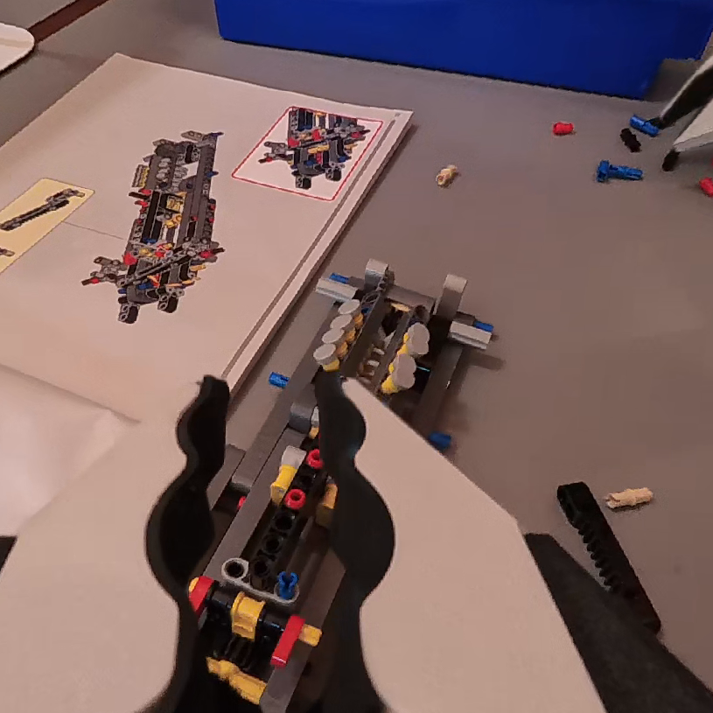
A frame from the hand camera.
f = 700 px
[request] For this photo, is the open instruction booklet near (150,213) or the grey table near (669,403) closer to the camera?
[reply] The grey table sits closer.
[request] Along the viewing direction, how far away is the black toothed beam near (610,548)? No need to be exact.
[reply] 23 cm or so.
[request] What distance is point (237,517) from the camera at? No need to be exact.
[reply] Looks like 21 cm.
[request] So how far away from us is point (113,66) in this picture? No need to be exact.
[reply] Somewhere near 45 cm.
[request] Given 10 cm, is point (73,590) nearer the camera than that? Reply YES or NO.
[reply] YES
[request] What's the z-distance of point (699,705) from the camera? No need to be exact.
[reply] Close to 7 cm.
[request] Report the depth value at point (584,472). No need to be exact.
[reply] Roughly 26 cm.
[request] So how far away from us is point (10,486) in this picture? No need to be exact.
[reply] Maybe 22 cm.
